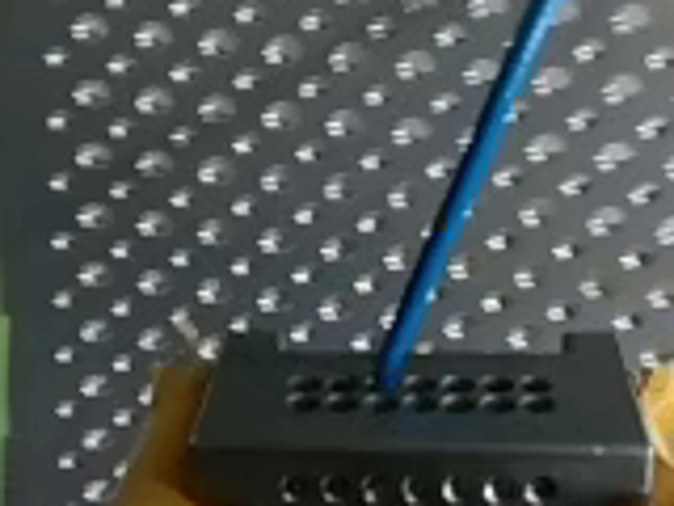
The spot at (431,398) and the spot at (322,242): which is further from the camera? spot at (322,242)
The spot at (82,495) and the spot at (145,35): which is further from the camera? spot at (82,495)
Where along the depth axis is the spot at (35,69), counting from the camera? Give it in cm. Just the number. 39.3
What's the depth to the spot at (48,2)? Give it in cm. Just the number. 38.5
